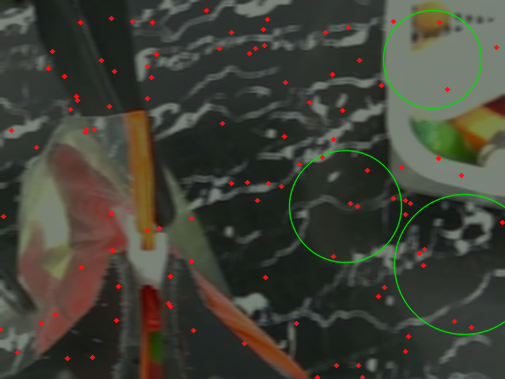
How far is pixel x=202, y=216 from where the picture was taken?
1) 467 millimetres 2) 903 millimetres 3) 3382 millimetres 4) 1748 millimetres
1)
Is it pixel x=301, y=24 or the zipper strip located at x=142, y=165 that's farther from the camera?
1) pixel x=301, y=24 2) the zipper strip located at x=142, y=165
1)
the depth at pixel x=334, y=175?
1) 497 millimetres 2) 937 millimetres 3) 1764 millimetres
1)
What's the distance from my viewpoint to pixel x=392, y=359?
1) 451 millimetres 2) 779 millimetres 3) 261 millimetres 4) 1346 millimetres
1)
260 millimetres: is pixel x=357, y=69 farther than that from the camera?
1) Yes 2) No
1)
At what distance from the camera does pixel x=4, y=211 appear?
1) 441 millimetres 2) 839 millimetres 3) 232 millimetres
1)
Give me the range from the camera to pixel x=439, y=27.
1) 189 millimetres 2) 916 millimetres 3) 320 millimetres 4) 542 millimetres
4)
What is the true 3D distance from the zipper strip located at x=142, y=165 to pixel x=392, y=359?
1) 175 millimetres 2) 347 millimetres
2)
